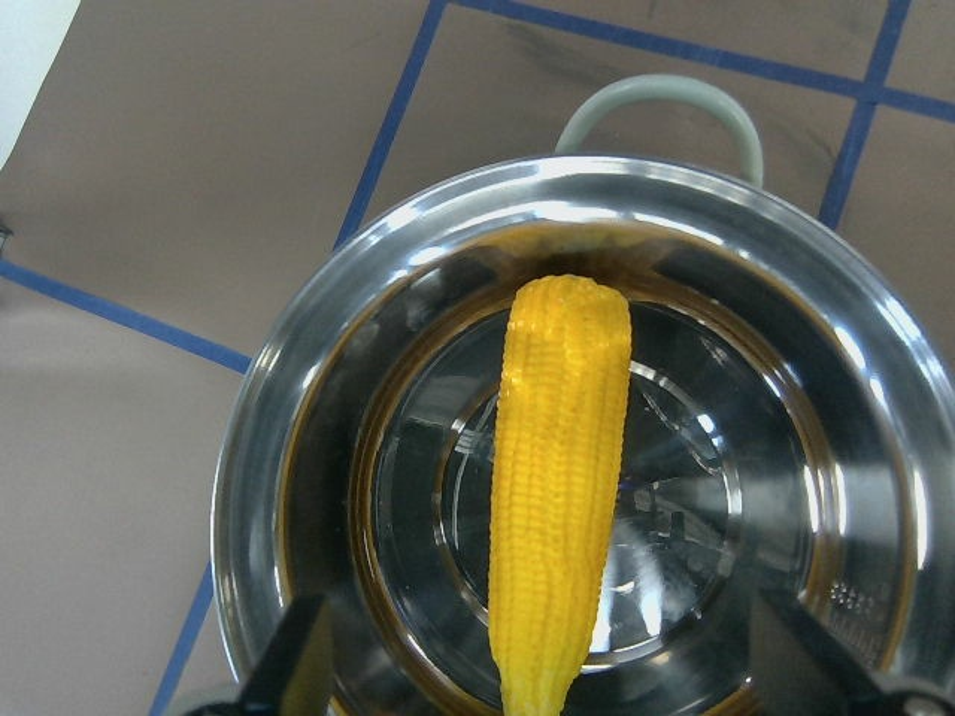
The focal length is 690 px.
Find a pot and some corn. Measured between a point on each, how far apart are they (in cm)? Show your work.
Pot: pixel (791, 439), depth ≈ 26.6 cm
Corn: pixel (561, 403), depth ≈ 25.8 cm
Gap in the image plane ≈ 9.1 cm
Depth gap = 26.6 - 25.8 = 0.8 cm
Distance = sqrt(gap in the image plane^2 + depth gap^2) = sqrt(9.1^2 + 0.8^2) = 9.1 cm
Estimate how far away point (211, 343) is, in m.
0.391
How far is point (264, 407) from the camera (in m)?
0.242
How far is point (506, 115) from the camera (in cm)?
37.9
